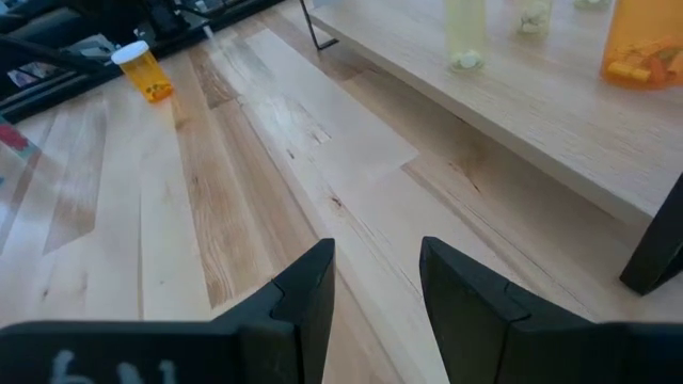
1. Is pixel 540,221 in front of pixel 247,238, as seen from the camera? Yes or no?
yes
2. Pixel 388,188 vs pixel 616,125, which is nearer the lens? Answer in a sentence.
Pixel 616,125 is nearer.
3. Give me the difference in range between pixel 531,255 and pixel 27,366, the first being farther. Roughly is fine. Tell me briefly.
15 cm more distance.
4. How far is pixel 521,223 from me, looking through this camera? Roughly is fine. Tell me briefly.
Close to 20 cm.
